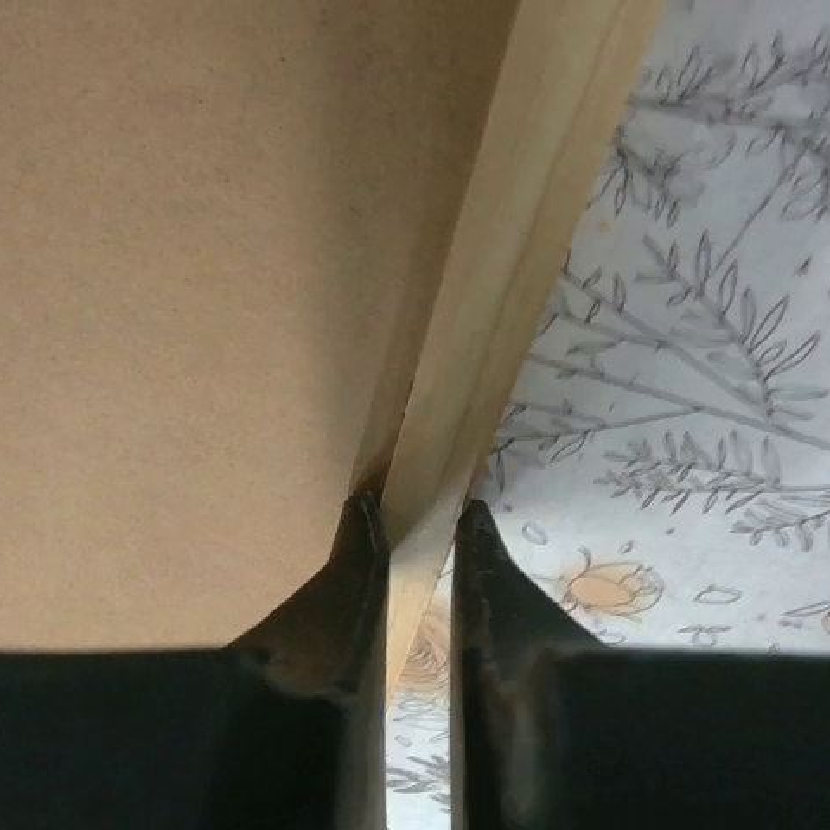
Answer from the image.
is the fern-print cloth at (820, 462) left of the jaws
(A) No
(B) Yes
A

